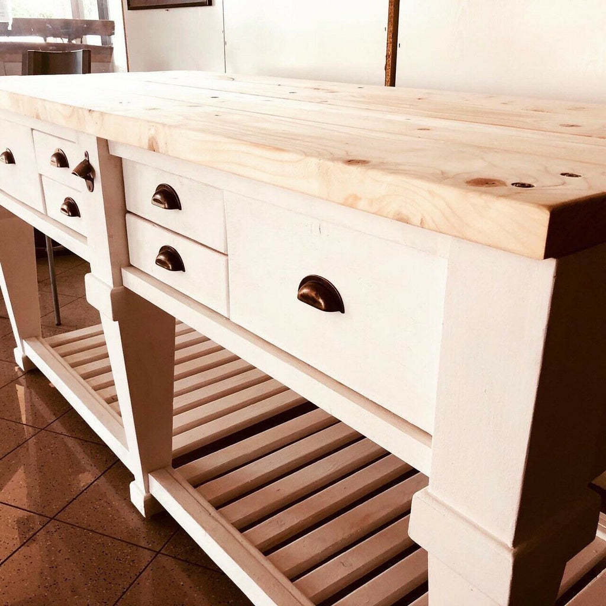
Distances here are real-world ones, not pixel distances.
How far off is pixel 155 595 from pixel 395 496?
0.53 metres

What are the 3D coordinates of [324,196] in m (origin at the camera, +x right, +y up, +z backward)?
(0.02, 0.10, -0.56)

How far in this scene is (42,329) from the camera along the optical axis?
2246 millimetres

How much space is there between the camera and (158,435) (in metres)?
1.33

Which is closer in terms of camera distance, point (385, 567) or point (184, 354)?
point (385, 567)

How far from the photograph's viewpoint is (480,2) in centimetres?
123

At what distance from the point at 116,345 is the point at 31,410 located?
0.74m

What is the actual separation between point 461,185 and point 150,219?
2.09 feet

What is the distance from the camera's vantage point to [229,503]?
1375mm

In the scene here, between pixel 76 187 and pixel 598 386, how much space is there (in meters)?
0.96

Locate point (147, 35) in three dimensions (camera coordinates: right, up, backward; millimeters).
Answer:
(-577, 989, -2260)

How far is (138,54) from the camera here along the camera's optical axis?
2.34 m

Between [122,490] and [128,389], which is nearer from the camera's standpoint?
[128,389]

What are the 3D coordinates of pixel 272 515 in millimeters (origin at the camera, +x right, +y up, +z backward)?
(-66, -458, -1314)

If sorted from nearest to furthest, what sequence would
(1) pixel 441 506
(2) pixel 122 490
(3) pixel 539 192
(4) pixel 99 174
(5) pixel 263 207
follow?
(3) pixel 539 192, (1) pixel 441 506, (5) pixel 263 207, (4) pixel 99 174, (2) pixel 122 490

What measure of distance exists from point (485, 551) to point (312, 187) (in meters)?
0.36

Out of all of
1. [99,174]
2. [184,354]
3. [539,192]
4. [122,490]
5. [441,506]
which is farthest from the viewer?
[184,354]

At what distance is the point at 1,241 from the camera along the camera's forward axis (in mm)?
1797

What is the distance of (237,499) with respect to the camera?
4.47 ft

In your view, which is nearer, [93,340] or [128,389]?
[128,389]

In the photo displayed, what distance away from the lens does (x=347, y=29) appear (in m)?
1.53

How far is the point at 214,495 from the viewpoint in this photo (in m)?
1.32

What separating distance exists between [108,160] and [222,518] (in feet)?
2.38
